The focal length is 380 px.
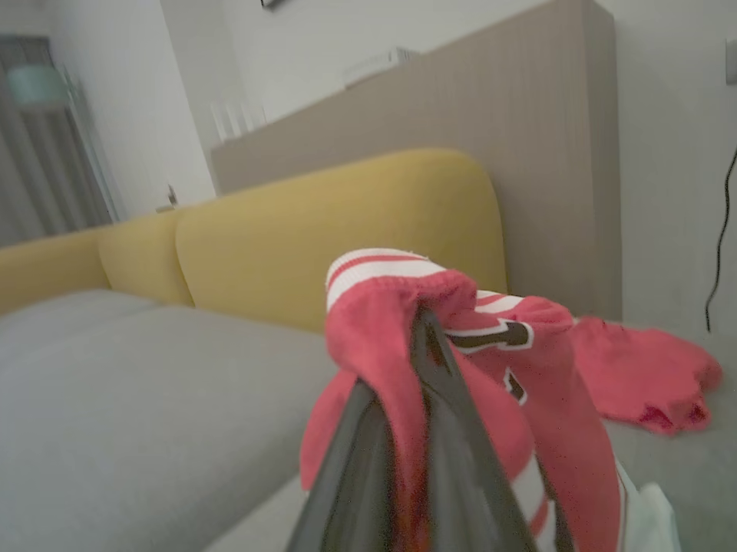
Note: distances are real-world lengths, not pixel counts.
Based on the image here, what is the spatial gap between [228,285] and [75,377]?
46.4 cm

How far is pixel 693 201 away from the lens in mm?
762

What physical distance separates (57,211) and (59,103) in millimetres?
804

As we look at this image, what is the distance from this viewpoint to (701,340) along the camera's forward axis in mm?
431

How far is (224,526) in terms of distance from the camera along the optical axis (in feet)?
1.411

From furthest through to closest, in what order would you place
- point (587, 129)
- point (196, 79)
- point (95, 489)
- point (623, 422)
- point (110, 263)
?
point (110, 263) → point (196, 79) → point (587, 129) → point (95, 489) → point (623, 422)

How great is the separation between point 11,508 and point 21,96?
113.41 inches

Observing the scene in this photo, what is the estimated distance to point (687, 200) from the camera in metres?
0.769

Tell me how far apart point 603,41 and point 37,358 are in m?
1.516

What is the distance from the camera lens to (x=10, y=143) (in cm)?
273.5

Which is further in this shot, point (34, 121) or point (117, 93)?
point (34, 121)

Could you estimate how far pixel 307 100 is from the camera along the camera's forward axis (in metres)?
1.541

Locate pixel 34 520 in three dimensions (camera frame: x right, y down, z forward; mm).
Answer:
(-380, 278, 429)

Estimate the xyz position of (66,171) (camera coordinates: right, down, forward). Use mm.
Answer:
(-2225, -773, 2959)

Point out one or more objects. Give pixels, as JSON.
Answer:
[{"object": "black cable", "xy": [723, 231]}]

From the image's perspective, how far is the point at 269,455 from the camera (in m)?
0.486

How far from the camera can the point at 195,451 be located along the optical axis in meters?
0.482

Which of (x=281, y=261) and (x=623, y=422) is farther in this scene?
(x=281, y=261)
